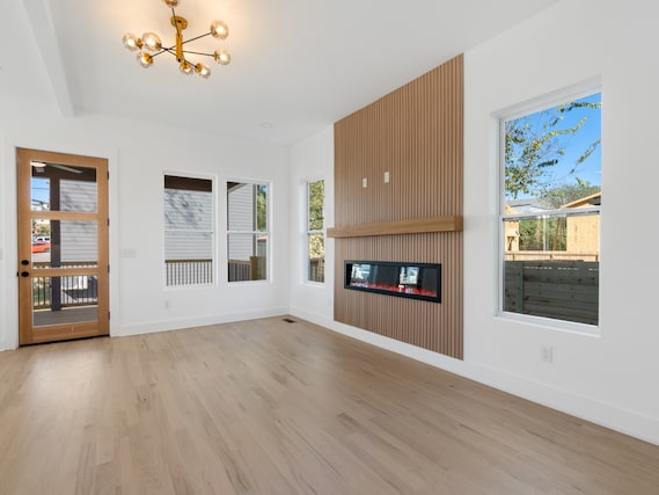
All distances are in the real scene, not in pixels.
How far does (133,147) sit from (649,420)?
594 centimetres

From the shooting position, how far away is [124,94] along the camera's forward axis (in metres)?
4.07

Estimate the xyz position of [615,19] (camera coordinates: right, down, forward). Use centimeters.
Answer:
(186, -148, 226)

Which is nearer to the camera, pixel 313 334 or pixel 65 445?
pixel 65 445

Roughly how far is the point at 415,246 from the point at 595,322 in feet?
5.60

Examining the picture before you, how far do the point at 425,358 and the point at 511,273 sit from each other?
1.25m

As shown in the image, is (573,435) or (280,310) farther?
(280,310)

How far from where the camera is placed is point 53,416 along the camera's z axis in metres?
2.52

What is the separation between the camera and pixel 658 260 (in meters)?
2.10

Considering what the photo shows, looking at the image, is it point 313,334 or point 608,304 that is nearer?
point 608,304

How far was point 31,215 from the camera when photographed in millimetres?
4365

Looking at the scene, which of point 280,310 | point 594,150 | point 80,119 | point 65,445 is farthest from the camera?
point 280,310

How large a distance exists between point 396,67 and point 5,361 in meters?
5.08

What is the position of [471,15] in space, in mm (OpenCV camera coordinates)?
(1096, -1780, 2687)

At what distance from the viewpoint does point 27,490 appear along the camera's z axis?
5.72 ft

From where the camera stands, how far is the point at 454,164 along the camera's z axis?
331cm

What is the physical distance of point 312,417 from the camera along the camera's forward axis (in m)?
2.47

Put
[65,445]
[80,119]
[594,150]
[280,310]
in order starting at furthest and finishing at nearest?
[280,310]
[80,119]
[594,150]
[65,445]

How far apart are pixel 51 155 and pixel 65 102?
84cm

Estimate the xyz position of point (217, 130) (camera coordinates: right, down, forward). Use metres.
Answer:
(-1.70, -1.77, 5.35)

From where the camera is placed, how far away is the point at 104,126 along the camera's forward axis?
4.71 metres

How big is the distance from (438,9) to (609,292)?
2344 mm

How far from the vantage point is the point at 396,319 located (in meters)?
3.97
